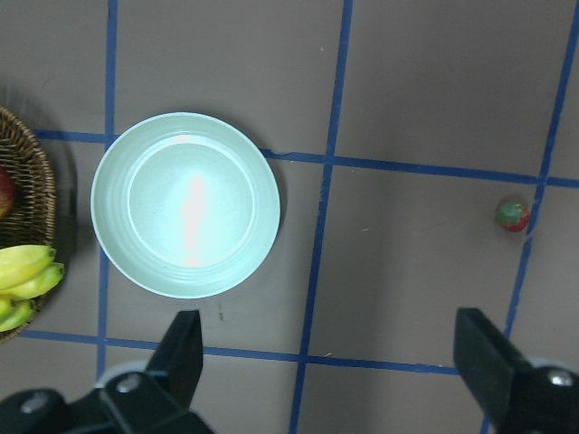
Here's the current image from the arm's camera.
Quick check: width of the plate?
Answer: Around 19.6 centimeters
